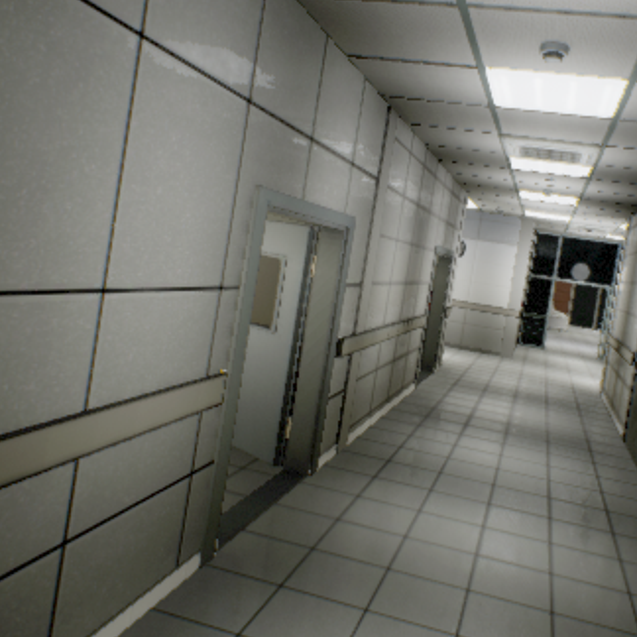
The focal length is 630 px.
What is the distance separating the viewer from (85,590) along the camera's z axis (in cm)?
290

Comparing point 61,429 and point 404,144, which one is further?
point 404,144

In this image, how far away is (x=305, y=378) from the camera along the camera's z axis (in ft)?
17.5

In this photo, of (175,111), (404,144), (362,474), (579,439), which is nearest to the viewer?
(175,111)

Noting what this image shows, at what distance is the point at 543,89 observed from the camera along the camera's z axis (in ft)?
14.0

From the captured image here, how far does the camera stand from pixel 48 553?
8.63ft

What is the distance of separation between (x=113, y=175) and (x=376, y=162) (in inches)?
139

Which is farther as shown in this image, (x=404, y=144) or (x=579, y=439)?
(x=579, y=439)

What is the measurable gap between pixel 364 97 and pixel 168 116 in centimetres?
268

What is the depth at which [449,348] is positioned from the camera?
14503 millimetres

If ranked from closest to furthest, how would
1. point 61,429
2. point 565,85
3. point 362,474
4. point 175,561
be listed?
point 61,429 < point 175,561 < point 565,85 < point 362,474

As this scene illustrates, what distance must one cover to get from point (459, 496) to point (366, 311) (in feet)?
6.27

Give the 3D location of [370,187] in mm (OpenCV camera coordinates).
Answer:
(493, -1199, 5631)

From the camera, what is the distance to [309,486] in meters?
5.19

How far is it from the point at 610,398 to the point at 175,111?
9170 mm

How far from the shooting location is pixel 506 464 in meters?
6.33

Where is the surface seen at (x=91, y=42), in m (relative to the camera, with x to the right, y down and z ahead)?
(-0.78, -0.97, 2.26)

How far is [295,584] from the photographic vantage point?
3726 millimetres

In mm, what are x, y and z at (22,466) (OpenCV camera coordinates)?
(-970, 486, 2324)

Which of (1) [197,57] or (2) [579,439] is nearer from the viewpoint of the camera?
(1) [197,57]

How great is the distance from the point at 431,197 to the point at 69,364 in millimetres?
6534

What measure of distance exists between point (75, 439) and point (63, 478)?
189 millimetres

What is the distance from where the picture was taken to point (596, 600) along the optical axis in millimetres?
3845
